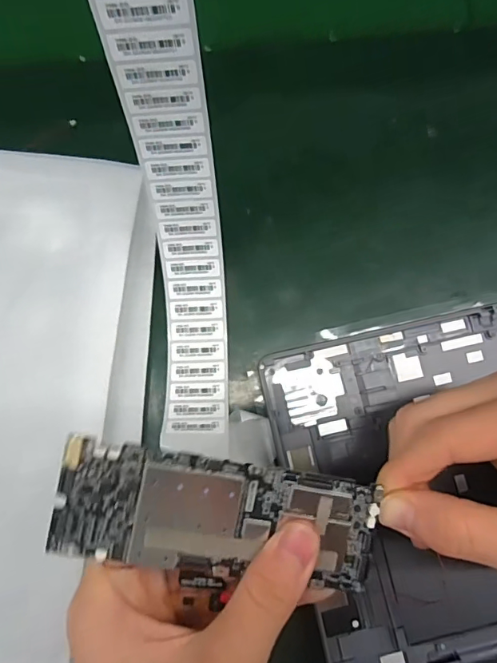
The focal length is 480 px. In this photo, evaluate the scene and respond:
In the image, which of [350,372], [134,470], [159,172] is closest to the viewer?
[134,470]

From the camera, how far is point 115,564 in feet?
0.592

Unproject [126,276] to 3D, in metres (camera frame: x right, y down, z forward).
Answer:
(-0.069, -0.031, 0.272)

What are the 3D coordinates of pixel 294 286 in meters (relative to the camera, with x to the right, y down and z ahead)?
(0.027, -0.026, 0.279)

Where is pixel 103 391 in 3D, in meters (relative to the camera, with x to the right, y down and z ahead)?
(-0.079, 0.033, 0.261)

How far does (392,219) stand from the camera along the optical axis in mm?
281

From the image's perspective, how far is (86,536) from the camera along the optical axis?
17.9cm

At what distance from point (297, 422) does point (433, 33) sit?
0.274 metres

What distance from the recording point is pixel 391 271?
279 mm

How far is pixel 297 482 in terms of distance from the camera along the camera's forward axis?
0.188 metres

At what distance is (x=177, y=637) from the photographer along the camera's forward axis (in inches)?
6.79

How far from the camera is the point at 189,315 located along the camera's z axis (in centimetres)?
27.6

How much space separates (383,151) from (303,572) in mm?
234

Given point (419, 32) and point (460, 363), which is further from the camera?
point (419, 32)

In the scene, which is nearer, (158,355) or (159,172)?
(159,172)

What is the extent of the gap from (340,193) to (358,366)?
4.01 inches

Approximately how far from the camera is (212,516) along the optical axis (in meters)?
0.183

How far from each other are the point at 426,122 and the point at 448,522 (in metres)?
0.237

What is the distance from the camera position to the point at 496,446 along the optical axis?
17.5cm

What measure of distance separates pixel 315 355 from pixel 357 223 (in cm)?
8.4

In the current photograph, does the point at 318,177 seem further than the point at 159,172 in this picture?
Yes

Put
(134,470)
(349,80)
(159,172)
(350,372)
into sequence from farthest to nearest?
(349,80)
(350,372)
(159,172)
(134,470)

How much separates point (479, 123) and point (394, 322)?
5.50 inches
